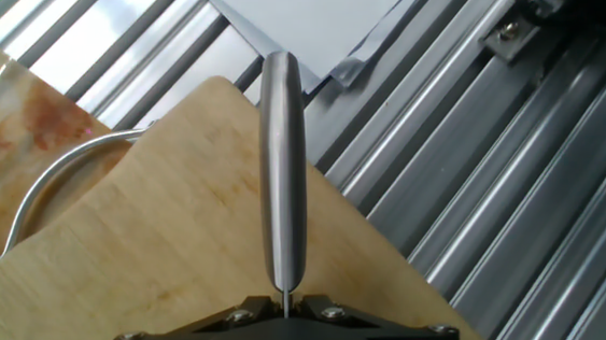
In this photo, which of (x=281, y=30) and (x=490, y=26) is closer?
(x=281, y=30)

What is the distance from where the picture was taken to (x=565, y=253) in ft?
1.092

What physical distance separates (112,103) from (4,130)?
0.069 metres

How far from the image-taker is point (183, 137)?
0.307 metres

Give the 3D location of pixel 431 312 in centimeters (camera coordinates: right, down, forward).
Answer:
(7.9, 8.8, 30.4)

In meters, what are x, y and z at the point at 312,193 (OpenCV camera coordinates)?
(0.006, 0.015, 0.308)

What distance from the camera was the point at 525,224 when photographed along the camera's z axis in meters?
0.334

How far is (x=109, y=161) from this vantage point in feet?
1.033

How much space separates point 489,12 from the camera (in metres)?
0.356

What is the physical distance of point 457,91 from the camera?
34.5 centimetres

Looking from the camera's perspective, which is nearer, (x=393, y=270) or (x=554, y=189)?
(x=393, y=270)

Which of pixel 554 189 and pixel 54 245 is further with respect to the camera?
pixel 554 189

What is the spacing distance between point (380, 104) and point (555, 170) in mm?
130

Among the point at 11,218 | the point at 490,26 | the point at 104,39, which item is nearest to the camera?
the point at 11,218

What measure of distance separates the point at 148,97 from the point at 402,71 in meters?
0.177

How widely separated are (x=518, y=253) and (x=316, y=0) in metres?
0.220

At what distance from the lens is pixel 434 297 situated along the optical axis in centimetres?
30.6

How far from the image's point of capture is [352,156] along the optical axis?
0.332 m

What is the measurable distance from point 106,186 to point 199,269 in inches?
3.04

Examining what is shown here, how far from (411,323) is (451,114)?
5.67 inches

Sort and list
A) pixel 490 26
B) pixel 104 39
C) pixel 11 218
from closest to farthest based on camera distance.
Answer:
pixel 11 218
pixel 104 39
pixel 490 26

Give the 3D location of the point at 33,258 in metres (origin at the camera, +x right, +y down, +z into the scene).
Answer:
(-0.160, 0.053, 0.288)

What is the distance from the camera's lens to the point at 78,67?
32.6 centimetres
